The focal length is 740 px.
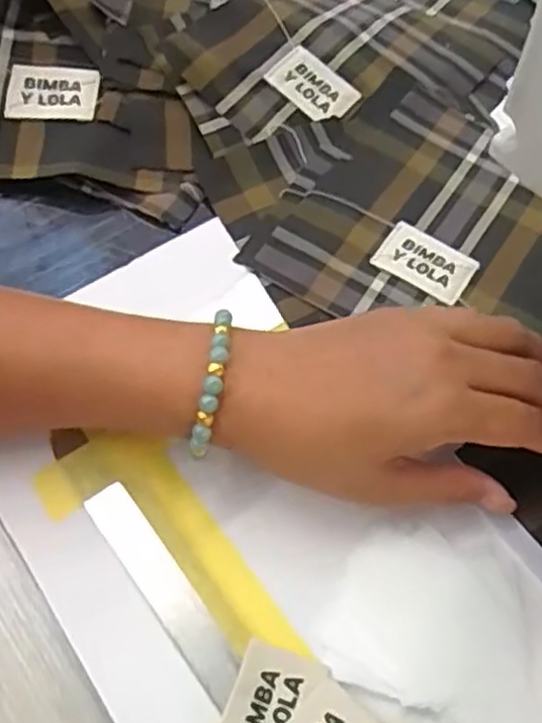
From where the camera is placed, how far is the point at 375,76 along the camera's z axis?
0.455 metres

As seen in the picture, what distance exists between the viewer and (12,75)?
417 mm

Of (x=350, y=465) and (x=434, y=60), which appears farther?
(x=434, y=60)

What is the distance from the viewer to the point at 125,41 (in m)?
0.433

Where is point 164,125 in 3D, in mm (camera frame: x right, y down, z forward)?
(-58, -130, 416)

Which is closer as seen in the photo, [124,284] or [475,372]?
[475,372]

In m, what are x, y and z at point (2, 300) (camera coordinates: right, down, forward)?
(-0.107, -0.024, 0.301)

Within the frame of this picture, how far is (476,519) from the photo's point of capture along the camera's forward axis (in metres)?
0.322

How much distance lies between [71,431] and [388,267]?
178 millimetres

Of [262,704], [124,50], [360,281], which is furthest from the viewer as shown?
[124,50]

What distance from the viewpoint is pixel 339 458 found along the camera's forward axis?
0.294 metres

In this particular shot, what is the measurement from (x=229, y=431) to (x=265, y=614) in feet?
0.256

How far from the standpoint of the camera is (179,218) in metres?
0.404

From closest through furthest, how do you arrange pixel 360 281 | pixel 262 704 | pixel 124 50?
pixel 262 704, pixel 360 281, pixel 124 50

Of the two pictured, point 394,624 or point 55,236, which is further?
point 55,236

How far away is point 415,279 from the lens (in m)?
0.383

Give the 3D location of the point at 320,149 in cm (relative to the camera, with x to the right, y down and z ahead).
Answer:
(2.9, -12.2, 42.8)

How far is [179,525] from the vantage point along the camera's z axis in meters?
0.322

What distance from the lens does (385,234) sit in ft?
1.303

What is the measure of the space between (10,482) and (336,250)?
0.644 feet

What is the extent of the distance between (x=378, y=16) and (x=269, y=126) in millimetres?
133

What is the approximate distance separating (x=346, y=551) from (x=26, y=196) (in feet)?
0.834

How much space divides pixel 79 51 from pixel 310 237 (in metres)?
0.173
